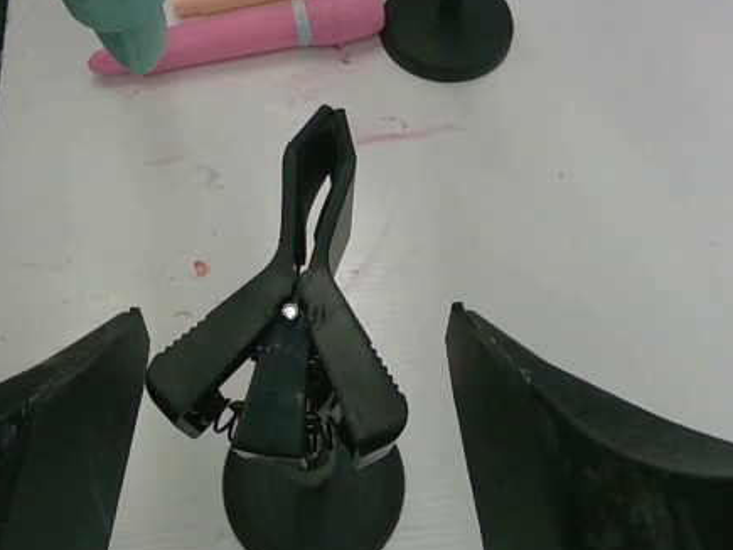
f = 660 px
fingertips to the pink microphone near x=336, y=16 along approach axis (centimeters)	38.6
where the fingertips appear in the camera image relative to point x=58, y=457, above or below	above
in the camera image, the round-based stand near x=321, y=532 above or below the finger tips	below
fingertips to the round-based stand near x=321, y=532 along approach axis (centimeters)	3.5
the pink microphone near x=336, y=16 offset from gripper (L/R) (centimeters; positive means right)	+1.9
